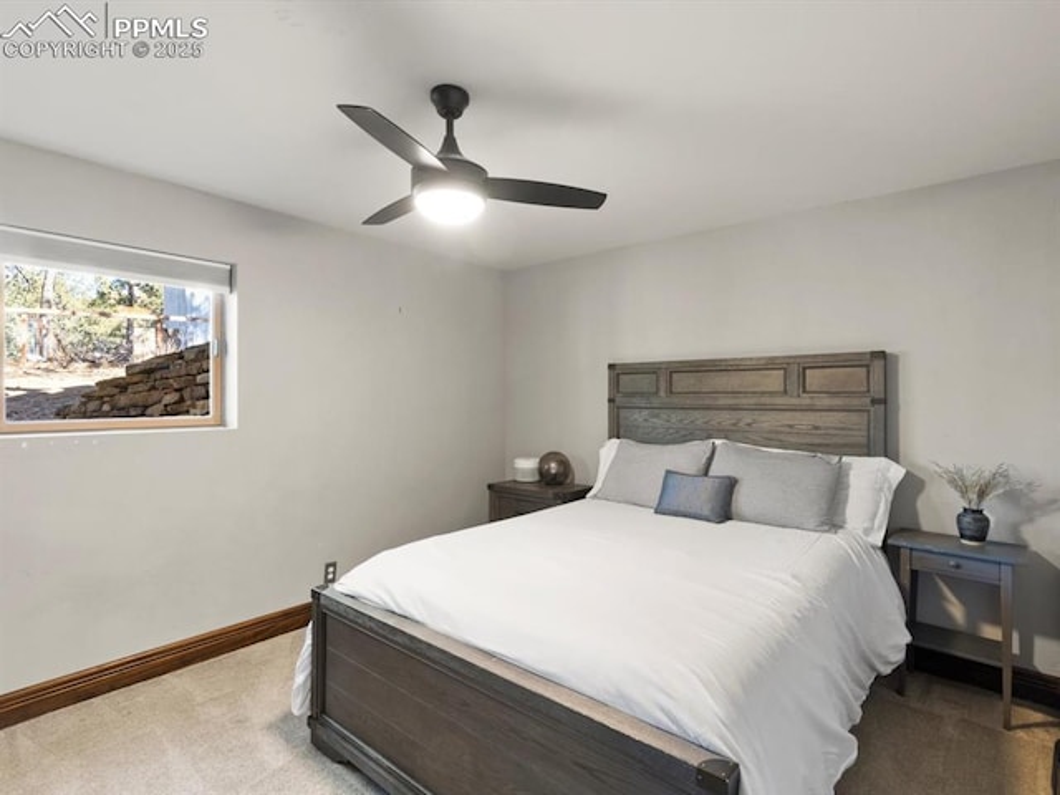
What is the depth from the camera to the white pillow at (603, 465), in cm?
358.8
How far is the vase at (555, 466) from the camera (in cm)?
394.5
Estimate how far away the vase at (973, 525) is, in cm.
243.2
